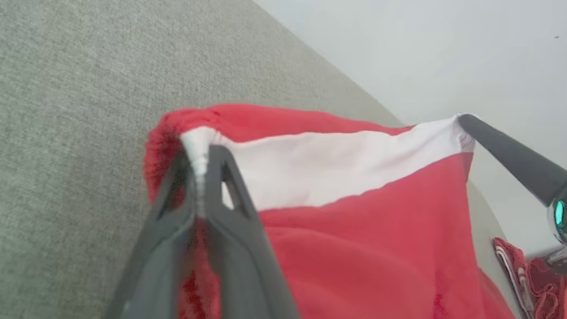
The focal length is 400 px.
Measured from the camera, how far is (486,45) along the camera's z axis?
0.666 m

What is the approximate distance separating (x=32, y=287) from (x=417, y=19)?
61.5 cm

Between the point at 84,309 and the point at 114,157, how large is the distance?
0.055 meters

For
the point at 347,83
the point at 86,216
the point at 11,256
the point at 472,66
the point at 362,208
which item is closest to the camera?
the point at 11,256

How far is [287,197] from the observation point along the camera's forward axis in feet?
0.655

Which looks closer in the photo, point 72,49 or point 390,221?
point 72,49

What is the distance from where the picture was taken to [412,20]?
0.604 meters

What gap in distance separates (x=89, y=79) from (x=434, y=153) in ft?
0.909

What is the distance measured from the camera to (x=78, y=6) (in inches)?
6.23

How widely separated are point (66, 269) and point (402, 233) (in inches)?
8.55

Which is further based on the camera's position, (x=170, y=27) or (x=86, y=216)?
(x=170, y=27)

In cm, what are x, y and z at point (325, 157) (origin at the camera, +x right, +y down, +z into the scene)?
(2.3, -0.2, 23.4)

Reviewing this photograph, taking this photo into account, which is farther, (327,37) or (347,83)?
(327,37)

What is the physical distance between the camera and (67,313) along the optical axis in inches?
4.13

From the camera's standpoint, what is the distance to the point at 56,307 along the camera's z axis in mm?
103

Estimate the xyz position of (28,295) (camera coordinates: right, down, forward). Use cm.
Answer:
(-7.0, 3.8, 9.8)

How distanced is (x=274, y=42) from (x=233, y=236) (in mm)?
269

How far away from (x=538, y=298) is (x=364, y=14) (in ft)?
1.299

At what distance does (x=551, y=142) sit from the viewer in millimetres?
892

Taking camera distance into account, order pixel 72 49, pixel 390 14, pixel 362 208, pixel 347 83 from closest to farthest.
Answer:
pixel 72 49
pixel 362 208
pixel 347 83
pixel 390 14

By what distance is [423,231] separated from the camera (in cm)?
29.8

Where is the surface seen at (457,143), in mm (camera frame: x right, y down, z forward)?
(139, -14, 358)

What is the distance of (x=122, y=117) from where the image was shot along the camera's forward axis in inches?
5.89
